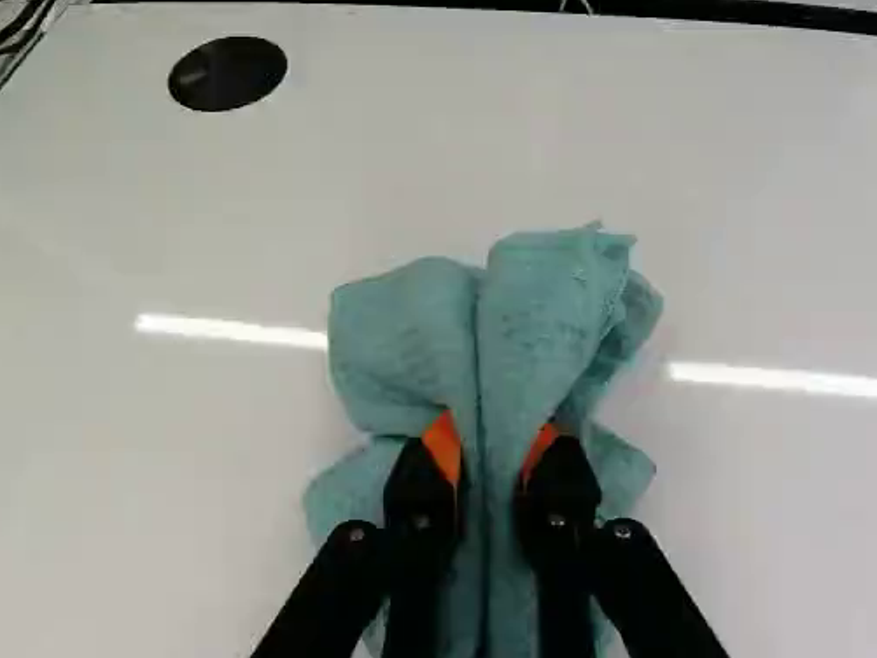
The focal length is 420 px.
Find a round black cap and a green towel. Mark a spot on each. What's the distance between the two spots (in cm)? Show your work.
Round black cap: pixel (226, 76), depth ≈ 30.9 cm
Green towel: pixel (554, 314), depth ≈ 14.9 cm
Offset across the image ≈ 29.4 cm
Depth offset = 30.9 − 14.9 = 16.0 cm
Distance = √(offset across the image² + depth offset²) = √(29.4² + 16.0²) = 33.5 cm
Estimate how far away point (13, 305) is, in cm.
22.6
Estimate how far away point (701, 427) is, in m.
0.21
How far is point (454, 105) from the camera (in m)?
0.30
